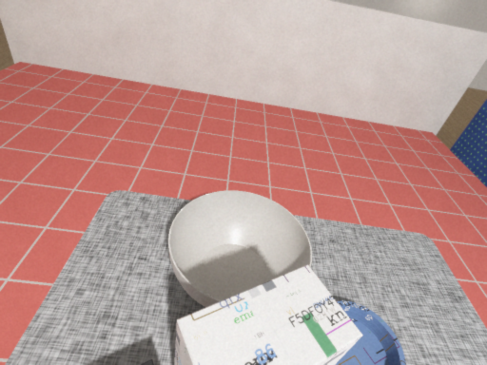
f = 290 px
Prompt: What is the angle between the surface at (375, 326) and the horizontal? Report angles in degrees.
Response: 86

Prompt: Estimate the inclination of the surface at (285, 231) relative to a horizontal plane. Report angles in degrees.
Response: 72

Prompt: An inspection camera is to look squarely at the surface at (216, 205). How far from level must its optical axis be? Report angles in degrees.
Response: 14

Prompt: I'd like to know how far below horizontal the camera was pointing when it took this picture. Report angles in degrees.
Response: 38

